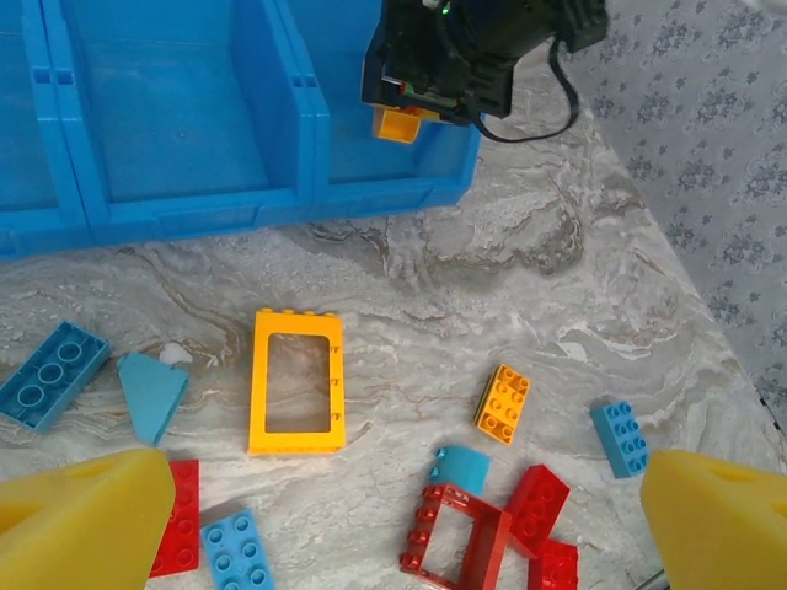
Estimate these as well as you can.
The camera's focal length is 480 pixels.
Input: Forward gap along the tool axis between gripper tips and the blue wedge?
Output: 6.8 inches
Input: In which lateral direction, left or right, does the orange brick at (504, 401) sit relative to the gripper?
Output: right
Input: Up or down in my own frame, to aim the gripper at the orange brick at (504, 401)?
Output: down
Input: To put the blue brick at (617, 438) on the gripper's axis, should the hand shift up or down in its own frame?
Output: down
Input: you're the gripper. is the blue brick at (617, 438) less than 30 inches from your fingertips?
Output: yes
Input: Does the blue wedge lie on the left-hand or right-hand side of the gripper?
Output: left
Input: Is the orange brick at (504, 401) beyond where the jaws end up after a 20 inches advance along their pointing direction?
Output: no
